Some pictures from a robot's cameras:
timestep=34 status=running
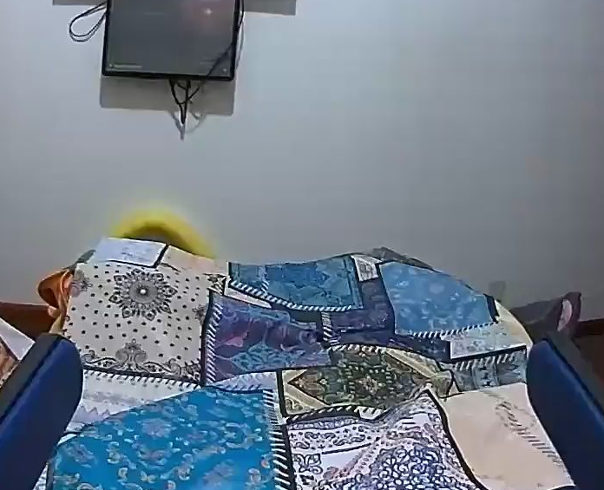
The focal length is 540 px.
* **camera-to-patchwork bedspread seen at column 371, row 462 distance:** 0.47 meters
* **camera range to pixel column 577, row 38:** 1.77 meters
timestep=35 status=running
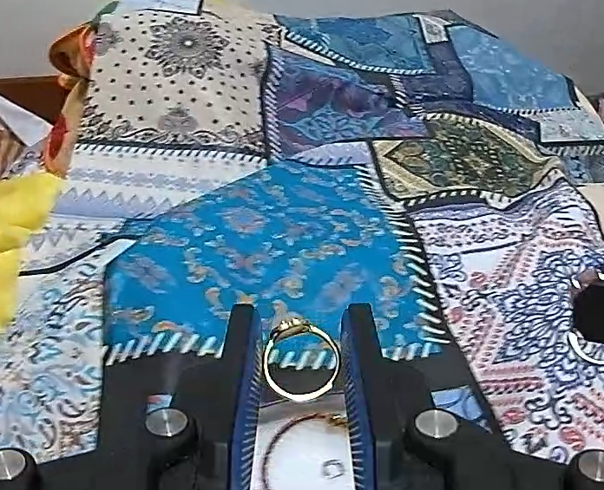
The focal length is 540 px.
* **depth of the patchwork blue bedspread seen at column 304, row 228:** 0.42 meters
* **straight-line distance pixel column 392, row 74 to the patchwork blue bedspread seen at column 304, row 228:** 0.48 meters
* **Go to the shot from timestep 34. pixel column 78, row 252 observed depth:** 1.64 meters
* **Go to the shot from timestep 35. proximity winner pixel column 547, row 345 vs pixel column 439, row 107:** pixel column 547, row 345
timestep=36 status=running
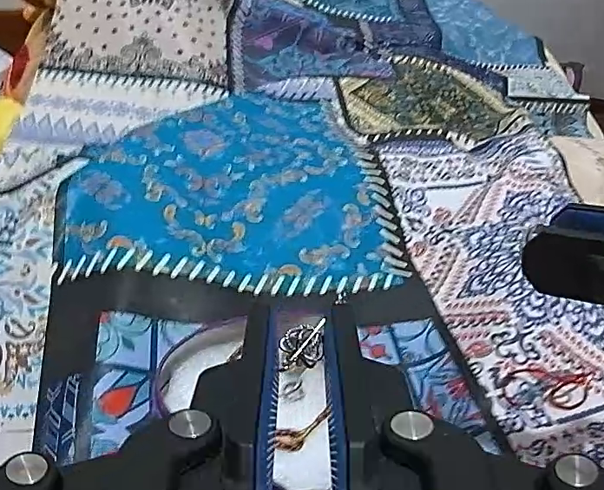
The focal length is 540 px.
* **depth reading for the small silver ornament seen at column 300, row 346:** 0.26 meters
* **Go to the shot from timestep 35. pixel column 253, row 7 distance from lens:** 1.43 meters
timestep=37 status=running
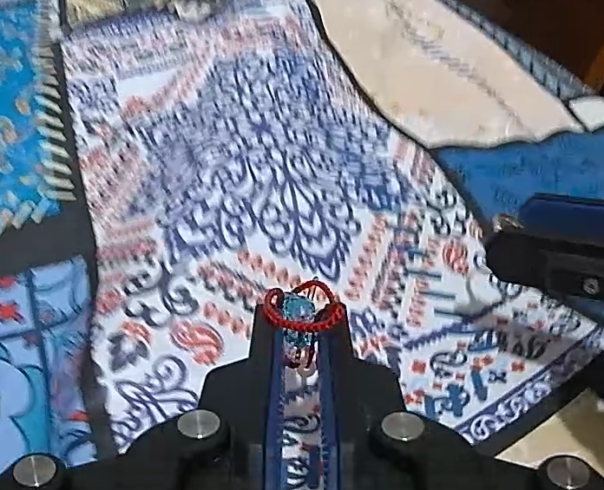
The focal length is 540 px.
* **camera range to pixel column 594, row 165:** 0.29 meters
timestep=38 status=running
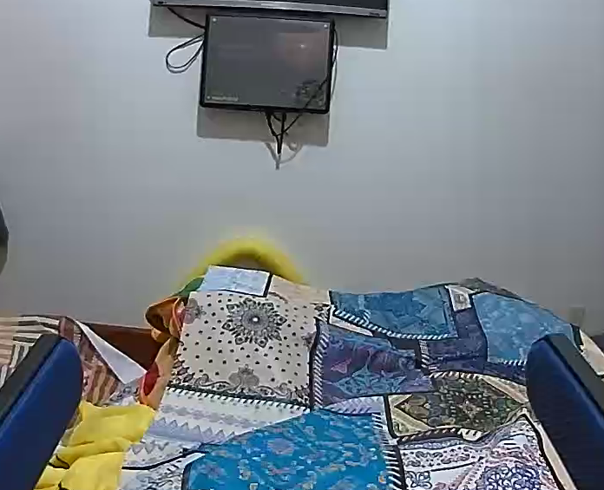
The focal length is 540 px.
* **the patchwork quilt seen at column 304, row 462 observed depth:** 0.55 meters
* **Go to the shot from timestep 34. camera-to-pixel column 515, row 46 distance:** 1.73 meters
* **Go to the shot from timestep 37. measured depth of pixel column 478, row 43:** 0.38 meters
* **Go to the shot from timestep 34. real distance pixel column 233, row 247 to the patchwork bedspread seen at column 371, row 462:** 1.32 meters
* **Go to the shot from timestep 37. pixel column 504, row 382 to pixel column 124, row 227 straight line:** 0.16 meters
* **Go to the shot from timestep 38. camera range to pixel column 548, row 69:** 1.67 meters
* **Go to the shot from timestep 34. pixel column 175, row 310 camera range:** 0.82 meters
